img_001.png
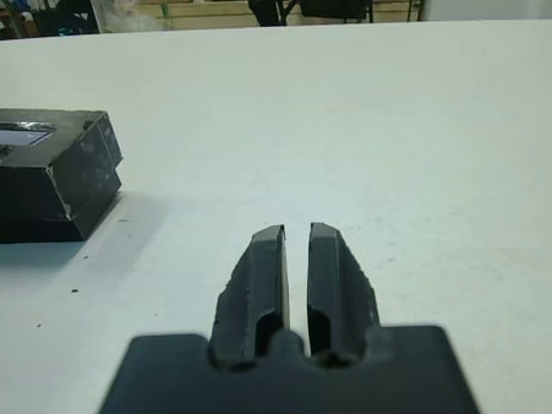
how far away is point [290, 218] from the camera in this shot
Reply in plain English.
Point [290, 218] lies at roughly 6.9 inches from the camera.
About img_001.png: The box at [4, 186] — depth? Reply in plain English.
From where the picture was taken, the box at [4, 186] is about 5.9 inches away.
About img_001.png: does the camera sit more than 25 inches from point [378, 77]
nope
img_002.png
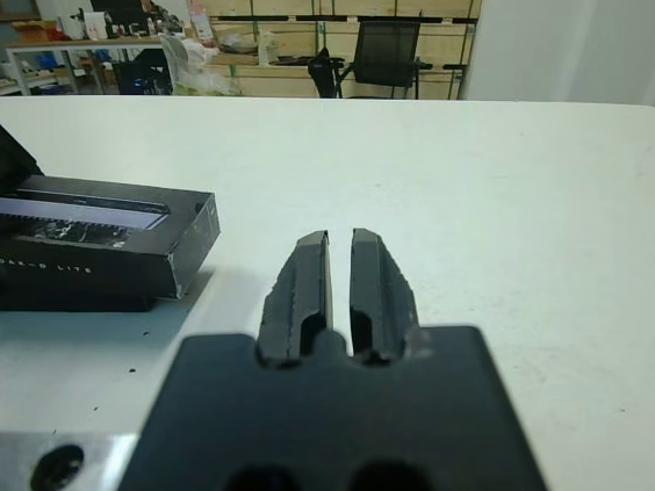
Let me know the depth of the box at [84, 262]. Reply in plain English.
The range from the camera to the box at [84, 262] is 6.0 inches.
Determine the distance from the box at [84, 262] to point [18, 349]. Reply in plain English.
The box at [84, 262] and point [18, 349] are 1.9 inches apart.
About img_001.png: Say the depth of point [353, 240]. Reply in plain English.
The distance from the camera to point [353, 240] is 6.3 inches.
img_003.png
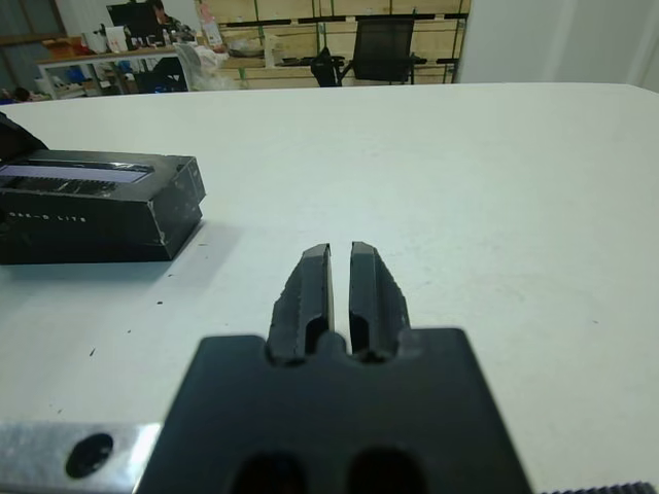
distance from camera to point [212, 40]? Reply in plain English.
From the lens, point [212, 40] is about 102.1 inches away.
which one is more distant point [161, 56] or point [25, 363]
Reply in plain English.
When point [161, 56] and point [25, 363] are compared by camera distance, the farther is point [161, 56].
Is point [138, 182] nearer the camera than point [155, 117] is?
yep
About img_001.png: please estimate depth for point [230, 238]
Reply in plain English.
The distance from the camera to point [230, 238] is 6.5 inches.
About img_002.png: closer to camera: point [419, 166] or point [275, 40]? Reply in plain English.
Out of point [419, 166] and point [275, 40], closest to the camera is point [419, 166].
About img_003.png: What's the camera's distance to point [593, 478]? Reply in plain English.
Along the camera's viewing axis, point [593, 478] is 3.3 inches out.
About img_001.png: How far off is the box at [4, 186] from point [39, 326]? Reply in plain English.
Between point [39, 326] and the box at [4, 186], the distance is 2.3 inches.
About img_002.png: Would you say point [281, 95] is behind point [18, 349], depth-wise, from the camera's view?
yep
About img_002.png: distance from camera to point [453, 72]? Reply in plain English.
In camera coordinates, point [453, 72] has a depth of 97.4 inches.
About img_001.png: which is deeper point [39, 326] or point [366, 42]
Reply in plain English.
Of point [39, 326] and point [366, 42], the more remote from the camera is point [366, 42].
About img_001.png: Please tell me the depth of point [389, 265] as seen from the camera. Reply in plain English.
The camera sees point [389, 265] at a depth of 5.7 inches.
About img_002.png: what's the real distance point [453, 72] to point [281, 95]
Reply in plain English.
The distance separating point [453, 72] and point [281, 95] is roughly 49.7 inches.
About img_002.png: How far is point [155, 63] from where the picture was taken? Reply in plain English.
Looking through the camera, point [155, 63] is about 139.8 inches away.
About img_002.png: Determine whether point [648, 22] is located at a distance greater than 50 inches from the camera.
yep
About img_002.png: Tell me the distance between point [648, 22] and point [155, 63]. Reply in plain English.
Measured in 3D, the distance from point [648, 22] to point [155, 63] is 158.6 inches.
